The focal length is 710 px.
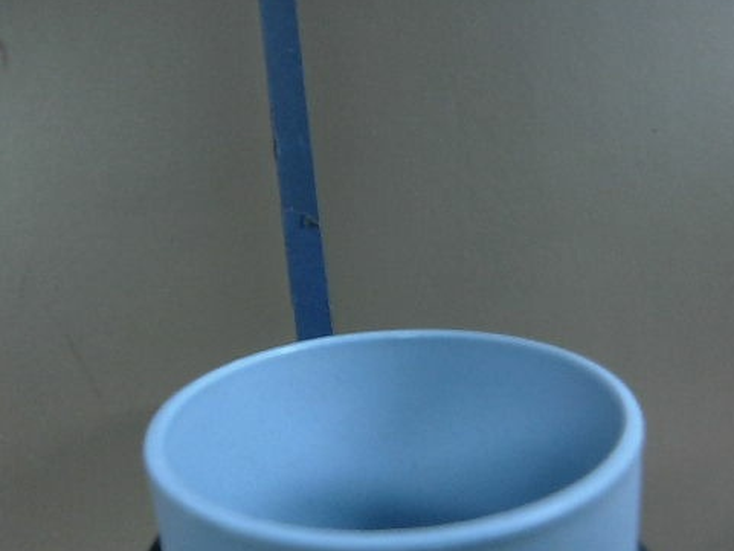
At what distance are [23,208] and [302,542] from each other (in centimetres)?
12.2

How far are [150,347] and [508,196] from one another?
0.350 feet

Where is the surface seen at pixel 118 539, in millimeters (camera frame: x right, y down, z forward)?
(-64, 68, 179)

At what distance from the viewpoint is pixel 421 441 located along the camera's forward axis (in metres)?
0.159

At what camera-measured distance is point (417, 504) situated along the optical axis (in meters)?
0.155

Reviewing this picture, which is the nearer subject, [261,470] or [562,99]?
[261,470]

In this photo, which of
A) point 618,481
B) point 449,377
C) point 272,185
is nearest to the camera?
point 618,481

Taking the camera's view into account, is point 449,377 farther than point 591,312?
No

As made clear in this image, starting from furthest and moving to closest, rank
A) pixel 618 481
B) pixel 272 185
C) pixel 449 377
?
pixel 272 185 > pixel 449 377 > pixel 618 481

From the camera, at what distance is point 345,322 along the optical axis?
0.192m

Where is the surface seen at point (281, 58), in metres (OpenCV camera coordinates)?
(-0.023, -0.059, 0.191)

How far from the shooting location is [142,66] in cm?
18.4

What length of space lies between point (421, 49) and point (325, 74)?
0.028m

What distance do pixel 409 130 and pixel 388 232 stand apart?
0.029 meters

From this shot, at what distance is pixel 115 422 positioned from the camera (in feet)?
0.590

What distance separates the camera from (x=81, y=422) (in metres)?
0.178

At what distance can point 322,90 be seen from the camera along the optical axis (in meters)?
0.193

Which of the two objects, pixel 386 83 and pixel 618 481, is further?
pixel 386 83

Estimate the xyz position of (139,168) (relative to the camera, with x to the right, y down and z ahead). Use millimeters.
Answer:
(-60, -28, 183)

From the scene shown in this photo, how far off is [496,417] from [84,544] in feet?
0.357

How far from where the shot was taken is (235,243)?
18.7 centimetres

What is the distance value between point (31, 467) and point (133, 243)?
6.2cm

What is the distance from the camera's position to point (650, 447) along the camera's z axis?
208 millimetres
